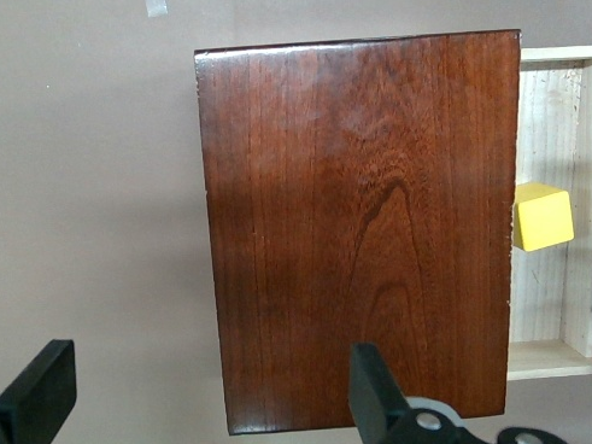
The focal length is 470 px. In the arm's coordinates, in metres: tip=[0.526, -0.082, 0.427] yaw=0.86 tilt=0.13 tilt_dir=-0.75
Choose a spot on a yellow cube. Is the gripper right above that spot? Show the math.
Yellow cube: at (543, 206)
Where the gripper would land: (231, 196)
Gap right in the image ≈ 0.288 m
Gap up in the image ≈ -0.026 m
Image right, in the arm's axes = (cos(yaw), sin(yaw)) = (cos(0.86), sin(0.86)) = (0.652, 0.758)
Image up, in the arm's axes = (-sin(yaw), cos(yaw)) = (-0.758, 0.652)
Move = gap right × image right + gap up × image up = 0.288 × (0.652, 0.758) + (-0.026) × (-0.758, 0.652) = (0.207, 0.201) m
Target = tip + move = (0.526, -0.082) + (0.207, 0.201) = (0.733, 0.119) m
Distance to move = √(0.207² + 0.201²) = 0.289 m
Lined up (within 0.02 m)? 0.289 ≥ 0.02, so no
